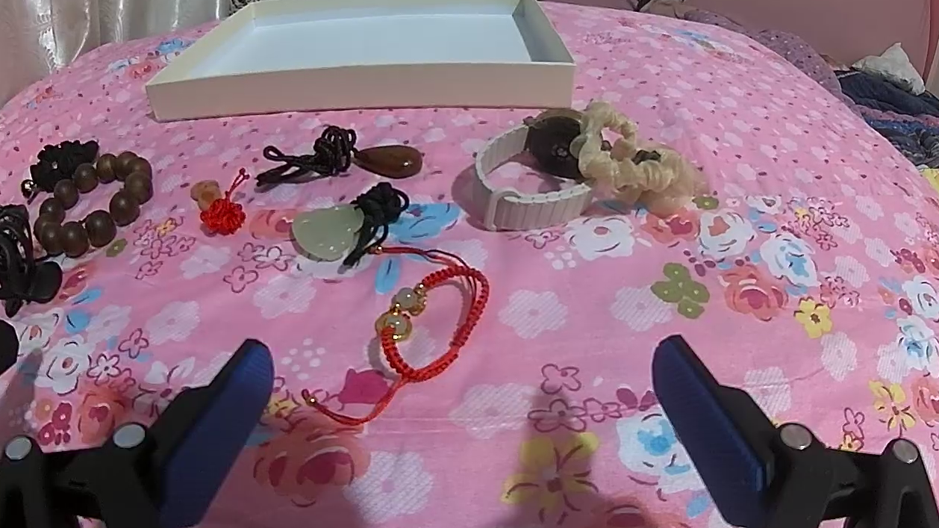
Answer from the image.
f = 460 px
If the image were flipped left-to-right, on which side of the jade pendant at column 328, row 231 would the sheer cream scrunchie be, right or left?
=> left
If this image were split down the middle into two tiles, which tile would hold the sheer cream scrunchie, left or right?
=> right
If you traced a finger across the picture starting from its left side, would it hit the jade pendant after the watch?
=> no
